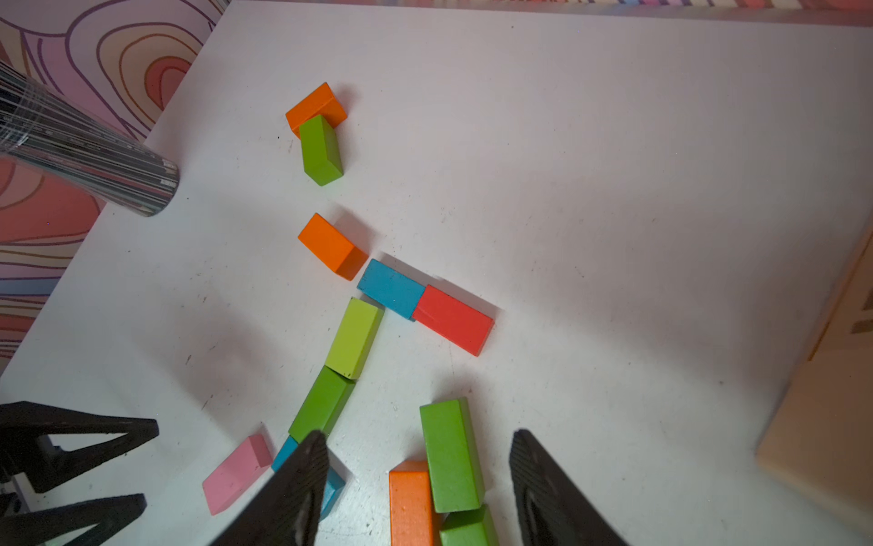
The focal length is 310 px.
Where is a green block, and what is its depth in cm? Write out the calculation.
Position in the image: (450, 442)
Edges: (427, 460), (477, 452)
Size in pixels = sqrt((477 - 427)^2 + (460 - 452)^2) = 51 px
Physical size ≈ 3.4 cm
Distance from the camera = focal length * physical size / size in pixels = 310 * 3.4 / 51 = 20.7 cm
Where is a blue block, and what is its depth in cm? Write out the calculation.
Position in the image: (389, 287)
Edges: (383, 304), (400, 273)
Size in pixels = sqrt((400 - 383)^2 + (304 - 273)^2) = 35 px
Physical size ≈ 2.9 cm
Distance from the camera = focal length * physical size / size in pixels = 310 * 2.9 / 35 = 25.7 cm
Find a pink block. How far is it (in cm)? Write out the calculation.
Position in the image: (232, 478)
Edges: (223, 461), (248, 487)
Size in pixels = sqrt((248 - 223)^2 + (487 - 461)^2) = 36 px
Physical size ≈ 3.2 cm
Distance from the camera = focal length * physical size / size in pixels = 310 * 3.2 / 36 = 27.6 cm
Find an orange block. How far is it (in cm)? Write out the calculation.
Position in the image: (319, 235)
Edges: (306, 226), (358, 270)
Size in pixels = sqrt((358 - 306)^2 + (270 - 226)^2) = 68 px
Physical size ≈ 6.5 cm
Distance from the camera = focal length * physical size / size in pixels = 310 * 6.5 / 68 = 29.6 cm
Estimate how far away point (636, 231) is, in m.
0.230
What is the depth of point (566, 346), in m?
0.224
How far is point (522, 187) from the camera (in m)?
0.268
